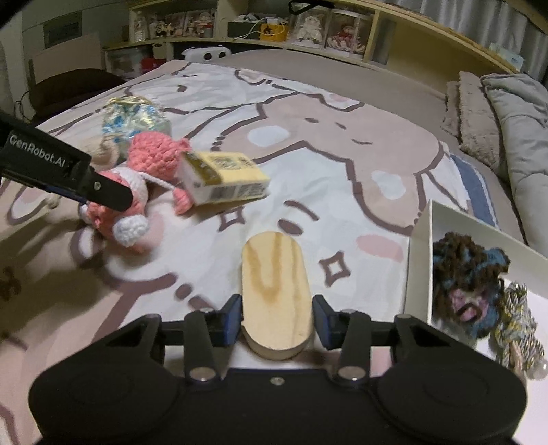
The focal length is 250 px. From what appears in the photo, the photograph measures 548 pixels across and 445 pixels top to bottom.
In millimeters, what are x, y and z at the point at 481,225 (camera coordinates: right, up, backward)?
(198, 12, -192)

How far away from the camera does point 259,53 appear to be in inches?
29.78

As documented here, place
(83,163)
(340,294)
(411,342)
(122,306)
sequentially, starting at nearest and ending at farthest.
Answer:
(411,342) → (83,163) → (122,306) → (340,294)

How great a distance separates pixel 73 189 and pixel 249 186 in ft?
0.507

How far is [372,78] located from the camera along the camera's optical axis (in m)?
0.707

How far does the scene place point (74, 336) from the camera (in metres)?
0.125

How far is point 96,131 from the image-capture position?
0.937ft

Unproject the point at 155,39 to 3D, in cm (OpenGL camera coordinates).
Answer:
(-74.0, 117.8, -102.6)

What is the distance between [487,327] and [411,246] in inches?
4.22

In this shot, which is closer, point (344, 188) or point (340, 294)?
point (340, 294)

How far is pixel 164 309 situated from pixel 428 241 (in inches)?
7.79

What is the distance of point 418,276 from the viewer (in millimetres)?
170

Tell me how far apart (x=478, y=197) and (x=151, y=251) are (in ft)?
1.449

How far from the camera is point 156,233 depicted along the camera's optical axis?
0.197m

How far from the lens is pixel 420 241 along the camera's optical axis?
19.6cm

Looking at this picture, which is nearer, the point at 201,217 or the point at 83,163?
the point at 83,163

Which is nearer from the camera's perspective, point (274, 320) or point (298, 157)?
point (274, 320)

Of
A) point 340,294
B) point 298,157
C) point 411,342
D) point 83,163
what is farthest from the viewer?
point 298,157

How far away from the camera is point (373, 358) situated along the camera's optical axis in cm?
15.1

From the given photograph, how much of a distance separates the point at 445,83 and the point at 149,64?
165.4 centimetres

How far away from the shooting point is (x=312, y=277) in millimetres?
196

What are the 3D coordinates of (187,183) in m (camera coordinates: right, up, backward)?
(-0.078, 0.045, -0.203)

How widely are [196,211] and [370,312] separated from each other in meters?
0.170
